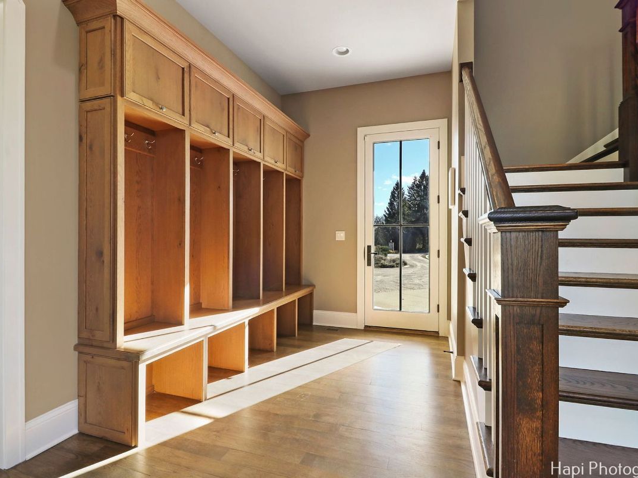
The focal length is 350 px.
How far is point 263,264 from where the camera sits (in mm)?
4108

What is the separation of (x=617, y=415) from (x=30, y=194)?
282 cm

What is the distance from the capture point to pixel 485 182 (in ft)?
4.41

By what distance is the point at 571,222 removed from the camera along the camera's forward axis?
80.5 inches

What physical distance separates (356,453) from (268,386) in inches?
40.0

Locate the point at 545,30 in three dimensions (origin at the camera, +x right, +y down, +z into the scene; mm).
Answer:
(2196, -2018, 3326)

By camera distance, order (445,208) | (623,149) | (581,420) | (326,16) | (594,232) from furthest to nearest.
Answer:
1. (445,208)
2. (326,16)
3. (623,149)
4. (594,232)
5. (581,420)

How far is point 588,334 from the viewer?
54.1 inches

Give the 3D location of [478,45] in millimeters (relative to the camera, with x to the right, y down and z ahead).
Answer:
(1614, -1959, 3477)

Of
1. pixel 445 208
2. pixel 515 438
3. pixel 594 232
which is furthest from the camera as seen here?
pixel 445 208

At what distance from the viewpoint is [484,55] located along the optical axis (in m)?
3.47

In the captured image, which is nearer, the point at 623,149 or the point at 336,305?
the point at 623,149

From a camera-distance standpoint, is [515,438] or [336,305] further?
[336,305]

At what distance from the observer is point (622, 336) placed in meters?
1.34

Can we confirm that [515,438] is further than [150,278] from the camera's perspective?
No

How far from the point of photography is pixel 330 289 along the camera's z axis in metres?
4.47

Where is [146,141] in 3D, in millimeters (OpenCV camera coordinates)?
(-1200, -683, 2440)

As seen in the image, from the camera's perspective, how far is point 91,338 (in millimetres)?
1987

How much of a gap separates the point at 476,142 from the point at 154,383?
2654 mm

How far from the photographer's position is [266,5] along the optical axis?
2.85 m

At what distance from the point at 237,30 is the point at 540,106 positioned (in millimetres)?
2977

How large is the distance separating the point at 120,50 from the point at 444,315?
3803 mm

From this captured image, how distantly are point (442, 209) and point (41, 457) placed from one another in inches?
152
